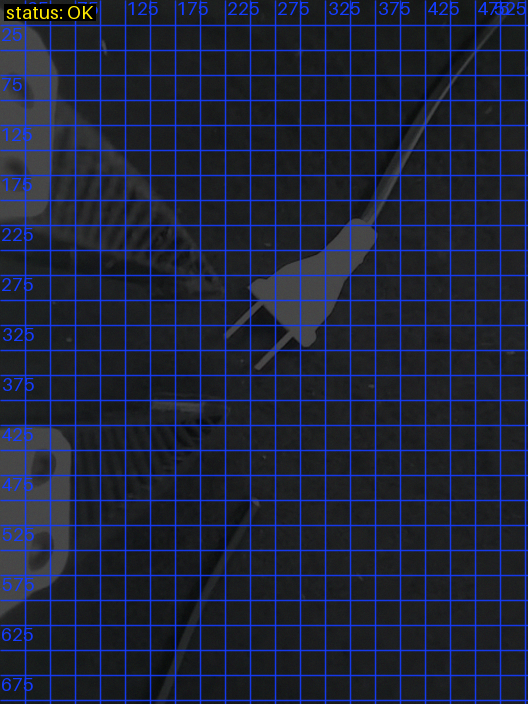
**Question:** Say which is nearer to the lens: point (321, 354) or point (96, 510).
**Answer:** Point (96, 510).

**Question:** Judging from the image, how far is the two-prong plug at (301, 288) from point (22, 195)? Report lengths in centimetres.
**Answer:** About 8.5 cm.

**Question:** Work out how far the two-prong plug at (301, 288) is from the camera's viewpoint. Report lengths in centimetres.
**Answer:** About 14.5 cm.

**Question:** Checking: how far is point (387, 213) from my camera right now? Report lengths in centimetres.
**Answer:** About 15.6 cm.

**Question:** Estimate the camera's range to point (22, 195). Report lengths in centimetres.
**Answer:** About 7.3 cm.

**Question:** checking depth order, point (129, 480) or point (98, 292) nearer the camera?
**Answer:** Point (129, 480).

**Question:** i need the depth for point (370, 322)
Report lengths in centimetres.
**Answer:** About 15.5 cm.

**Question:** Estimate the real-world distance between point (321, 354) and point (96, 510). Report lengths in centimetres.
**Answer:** About 8.4 cm.

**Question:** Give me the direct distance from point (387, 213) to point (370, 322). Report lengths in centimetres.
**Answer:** About 3.4 cm.

